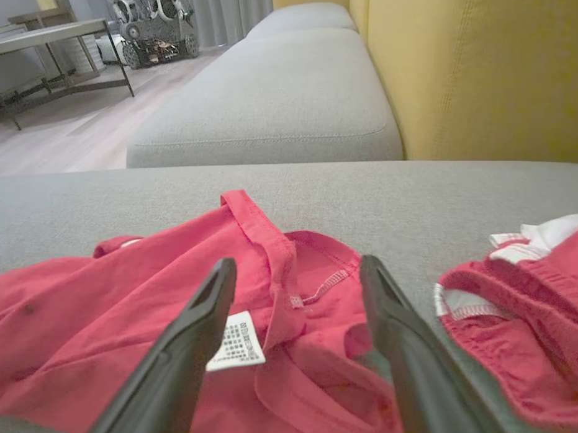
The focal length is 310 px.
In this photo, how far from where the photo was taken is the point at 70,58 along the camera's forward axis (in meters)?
2.677

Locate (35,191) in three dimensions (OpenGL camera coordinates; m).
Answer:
(-0.349, 0.034, -0.420)

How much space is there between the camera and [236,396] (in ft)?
0.483

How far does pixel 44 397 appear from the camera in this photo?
14.0 centimetres

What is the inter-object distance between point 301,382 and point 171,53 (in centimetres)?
346.5

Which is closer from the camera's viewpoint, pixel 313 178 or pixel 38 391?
pixel 38 391

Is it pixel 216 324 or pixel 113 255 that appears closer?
pixel 216 324

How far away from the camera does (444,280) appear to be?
0.188m

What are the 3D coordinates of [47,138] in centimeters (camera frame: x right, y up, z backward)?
(-133.7, 43.5, -171.5)

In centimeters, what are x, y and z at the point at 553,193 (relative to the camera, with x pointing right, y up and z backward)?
(27.1, 2.4, -30.6)

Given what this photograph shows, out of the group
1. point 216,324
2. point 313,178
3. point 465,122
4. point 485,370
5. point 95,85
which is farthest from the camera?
point 95,85

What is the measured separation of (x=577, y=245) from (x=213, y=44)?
12.926ft

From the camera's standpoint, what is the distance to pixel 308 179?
0.361 m

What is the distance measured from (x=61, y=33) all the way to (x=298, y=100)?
187.5cm

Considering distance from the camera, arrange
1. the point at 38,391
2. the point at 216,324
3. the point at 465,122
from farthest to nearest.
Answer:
1. the point at 465,122
2. the point at 38,391
3. the point at 216,324

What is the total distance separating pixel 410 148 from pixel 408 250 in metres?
0.396

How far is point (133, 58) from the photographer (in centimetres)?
294.3

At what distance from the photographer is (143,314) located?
0.494ft

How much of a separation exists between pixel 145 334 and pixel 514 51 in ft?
1.704

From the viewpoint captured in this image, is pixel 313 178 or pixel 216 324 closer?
pixel 216 324

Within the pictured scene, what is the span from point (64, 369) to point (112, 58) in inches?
152.49

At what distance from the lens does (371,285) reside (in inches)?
3.58

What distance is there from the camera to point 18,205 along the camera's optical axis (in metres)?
0.387
